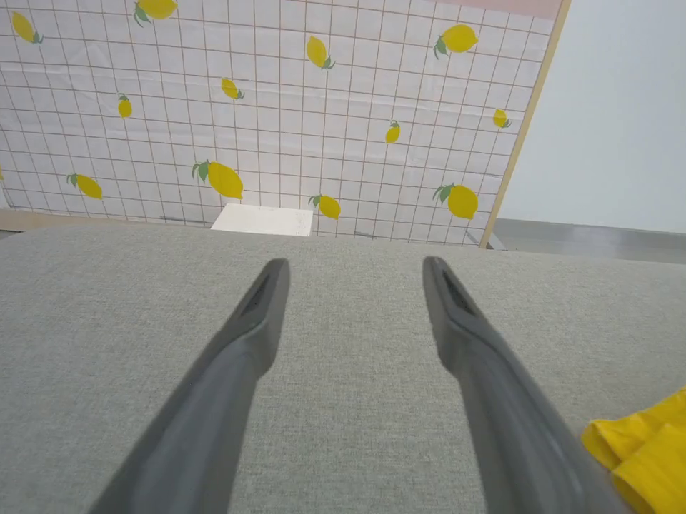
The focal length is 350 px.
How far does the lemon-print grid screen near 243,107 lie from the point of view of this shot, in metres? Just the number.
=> 0.757
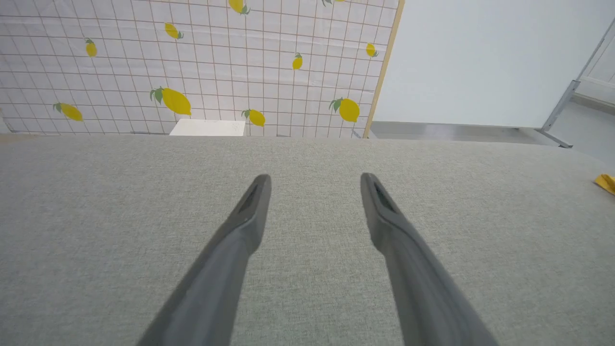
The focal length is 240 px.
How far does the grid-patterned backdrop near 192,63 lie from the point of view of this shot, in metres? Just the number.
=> 0.717
